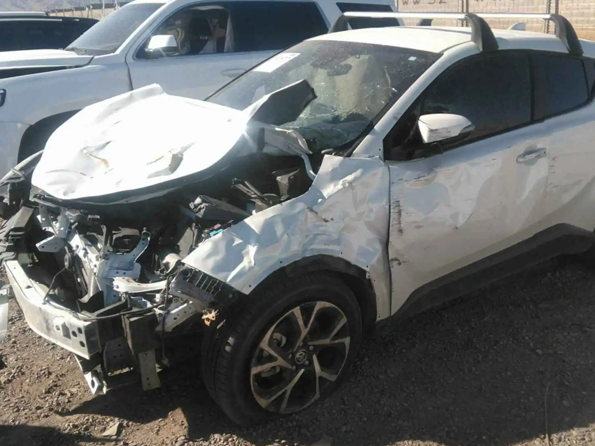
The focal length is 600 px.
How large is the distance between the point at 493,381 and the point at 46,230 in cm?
263

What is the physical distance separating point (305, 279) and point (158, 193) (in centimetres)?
81

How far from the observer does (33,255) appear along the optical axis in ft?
11.3

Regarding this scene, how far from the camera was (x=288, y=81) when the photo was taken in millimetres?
3916

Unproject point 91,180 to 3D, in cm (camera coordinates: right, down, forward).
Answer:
(-105, -21, 311)

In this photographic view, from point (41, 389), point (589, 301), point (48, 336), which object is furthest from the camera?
point (589, 301)

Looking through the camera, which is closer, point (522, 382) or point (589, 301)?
point (522, 382)

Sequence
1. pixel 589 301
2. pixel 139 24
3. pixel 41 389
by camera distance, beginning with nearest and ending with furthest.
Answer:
1. pixel 41 389
2. pixel 589 301
3. pixel 139 24

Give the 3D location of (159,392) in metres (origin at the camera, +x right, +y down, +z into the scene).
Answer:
(-0.75, 0.92, 3.24)

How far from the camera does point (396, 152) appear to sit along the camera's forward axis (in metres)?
3.10

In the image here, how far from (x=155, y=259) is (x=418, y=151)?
1.45 m

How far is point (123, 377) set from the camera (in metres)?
2.68

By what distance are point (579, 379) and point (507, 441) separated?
735 millimetres

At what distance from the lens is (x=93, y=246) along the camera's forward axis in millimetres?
2992

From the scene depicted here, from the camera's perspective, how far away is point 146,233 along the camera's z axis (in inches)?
116

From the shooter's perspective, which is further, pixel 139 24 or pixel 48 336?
pixel 139 24

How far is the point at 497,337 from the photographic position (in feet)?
12.1

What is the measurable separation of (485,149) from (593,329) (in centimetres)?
144

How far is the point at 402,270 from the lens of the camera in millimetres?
3182

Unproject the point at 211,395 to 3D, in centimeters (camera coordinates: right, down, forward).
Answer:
(-42, 85, 291)

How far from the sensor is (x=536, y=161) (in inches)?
142

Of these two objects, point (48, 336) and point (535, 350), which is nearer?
point (48, 336)

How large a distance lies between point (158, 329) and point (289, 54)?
240cm
